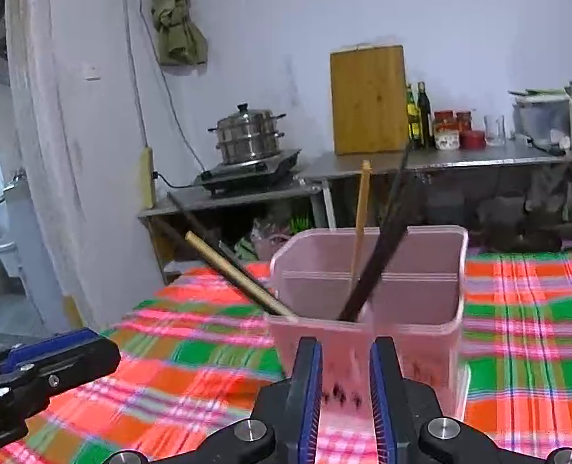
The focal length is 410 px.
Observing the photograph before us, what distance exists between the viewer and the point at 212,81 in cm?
183.5

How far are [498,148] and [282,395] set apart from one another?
1.497 metres

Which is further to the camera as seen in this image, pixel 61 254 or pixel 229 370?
pixel 61 254

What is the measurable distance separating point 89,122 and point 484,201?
1.538m

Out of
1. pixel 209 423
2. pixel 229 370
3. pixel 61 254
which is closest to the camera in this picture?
pixel 209 423

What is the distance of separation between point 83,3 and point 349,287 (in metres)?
1.547

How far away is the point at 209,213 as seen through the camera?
167.7cm

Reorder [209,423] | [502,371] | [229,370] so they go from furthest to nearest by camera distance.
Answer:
1. [229,370]
2. [209,423]
3. [502,371]

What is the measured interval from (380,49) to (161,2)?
1.003 metres

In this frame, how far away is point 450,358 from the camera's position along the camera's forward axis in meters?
0.249

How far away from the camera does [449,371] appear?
253 millimetres

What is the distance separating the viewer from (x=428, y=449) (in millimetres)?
70

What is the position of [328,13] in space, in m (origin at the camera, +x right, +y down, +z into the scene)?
(0.153, -0.938, 1.580)

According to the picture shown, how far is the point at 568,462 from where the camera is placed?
0.055 m

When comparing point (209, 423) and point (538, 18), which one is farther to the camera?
point (538, 18)

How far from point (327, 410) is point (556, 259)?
425mm

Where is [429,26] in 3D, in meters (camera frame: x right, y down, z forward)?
(0.560, -0.854, 1.460)

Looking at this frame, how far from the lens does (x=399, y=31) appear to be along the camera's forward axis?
1.510 metres

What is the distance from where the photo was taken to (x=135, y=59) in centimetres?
152.4

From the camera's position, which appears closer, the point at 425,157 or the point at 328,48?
the point at 425,157

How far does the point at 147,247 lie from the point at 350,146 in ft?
3.058

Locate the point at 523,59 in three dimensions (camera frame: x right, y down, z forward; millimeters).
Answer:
(941, -723, 1366)

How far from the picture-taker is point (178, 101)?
6.149ft
